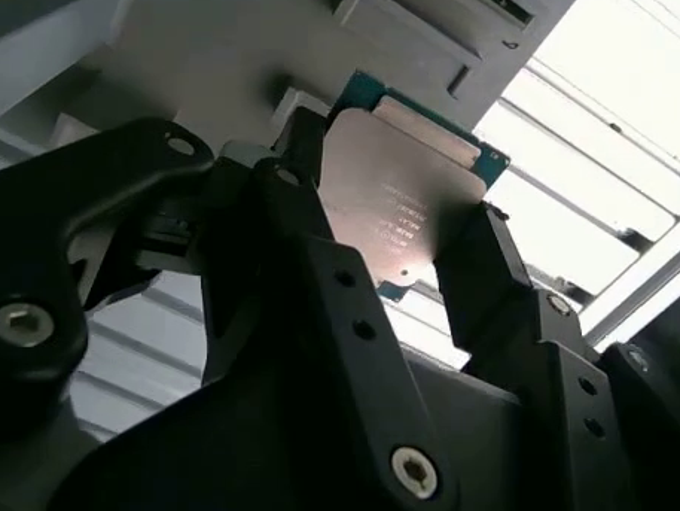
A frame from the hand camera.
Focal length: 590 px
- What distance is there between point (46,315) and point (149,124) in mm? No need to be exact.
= 51
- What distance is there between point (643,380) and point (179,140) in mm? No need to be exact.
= 93
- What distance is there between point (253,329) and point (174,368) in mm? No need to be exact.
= 265
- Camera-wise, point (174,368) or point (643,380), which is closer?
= point (643,380)
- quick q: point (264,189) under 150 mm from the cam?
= Yes
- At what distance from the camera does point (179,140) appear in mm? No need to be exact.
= 105
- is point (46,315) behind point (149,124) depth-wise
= No
